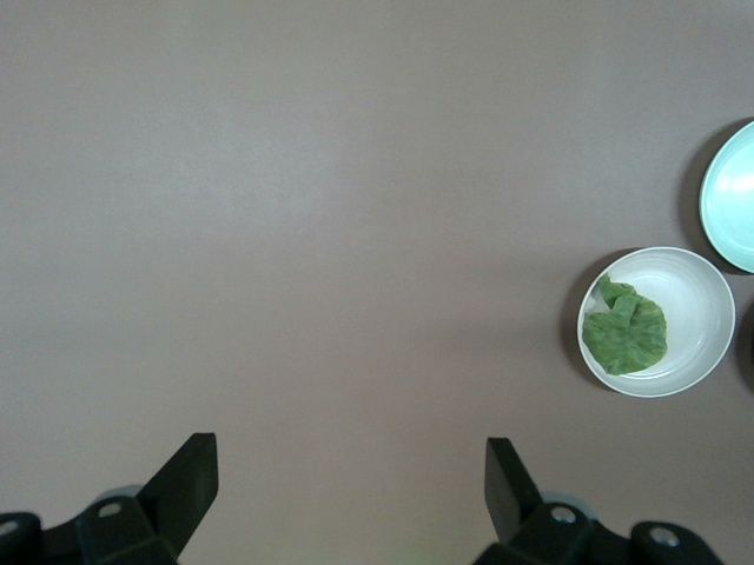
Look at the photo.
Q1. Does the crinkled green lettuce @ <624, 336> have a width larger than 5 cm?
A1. Yes

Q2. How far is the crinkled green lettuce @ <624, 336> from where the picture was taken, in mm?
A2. Approx. 587 mm

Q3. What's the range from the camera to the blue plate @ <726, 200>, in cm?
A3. Approx. 56.3 cm

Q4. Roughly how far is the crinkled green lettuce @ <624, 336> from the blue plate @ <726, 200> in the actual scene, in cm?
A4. Approx. 20.7 cm

